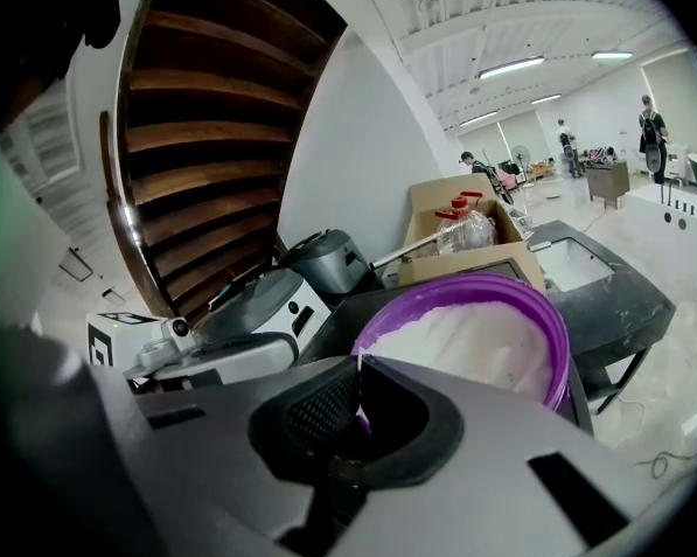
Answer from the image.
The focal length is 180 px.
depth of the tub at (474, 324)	145 millimeters.
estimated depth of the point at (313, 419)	64 millimeters.
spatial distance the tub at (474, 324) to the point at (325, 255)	1033 millimeters.
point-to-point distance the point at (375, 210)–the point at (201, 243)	1417 millimeters.
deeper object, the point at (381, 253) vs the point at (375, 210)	The point at (381, 253).
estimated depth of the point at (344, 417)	87 millimeters.
